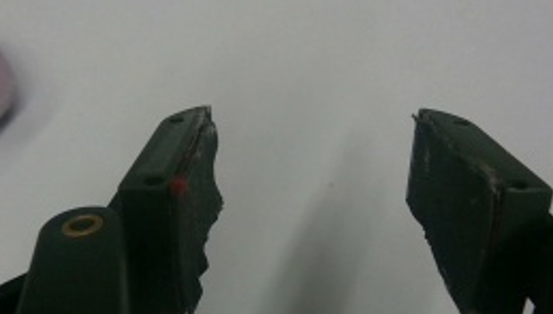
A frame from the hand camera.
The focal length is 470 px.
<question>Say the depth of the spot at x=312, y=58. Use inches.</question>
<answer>Around 7.1 in.</answer>
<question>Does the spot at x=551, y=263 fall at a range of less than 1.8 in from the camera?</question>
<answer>nope</answer>
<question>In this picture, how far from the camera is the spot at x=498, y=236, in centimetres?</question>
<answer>Roughly 7.4 cm.</answer>
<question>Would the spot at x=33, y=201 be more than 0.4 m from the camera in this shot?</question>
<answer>nope</answer>
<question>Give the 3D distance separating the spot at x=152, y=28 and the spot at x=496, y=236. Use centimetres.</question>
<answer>About 15.8 cm apart.</answer>
